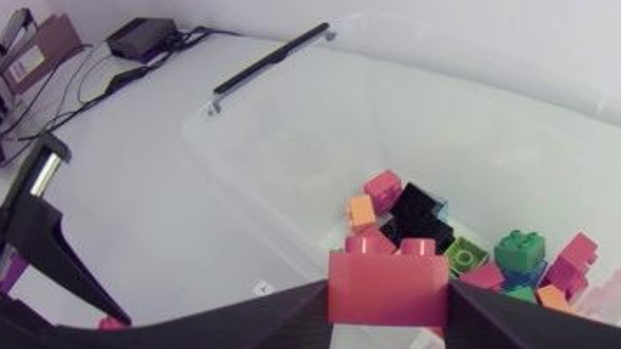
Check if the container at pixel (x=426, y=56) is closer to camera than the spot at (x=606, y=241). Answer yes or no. No
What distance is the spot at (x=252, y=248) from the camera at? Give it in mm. 401mm
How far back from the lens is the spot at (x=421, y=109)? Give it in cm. 31.5cm
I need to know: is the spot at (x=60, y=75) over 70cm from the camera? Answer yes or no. Yes
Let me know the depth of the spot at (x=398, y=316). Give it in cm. 9.3cm
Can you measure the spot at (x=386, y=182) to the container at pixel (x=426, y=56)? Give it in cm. 13.0cm
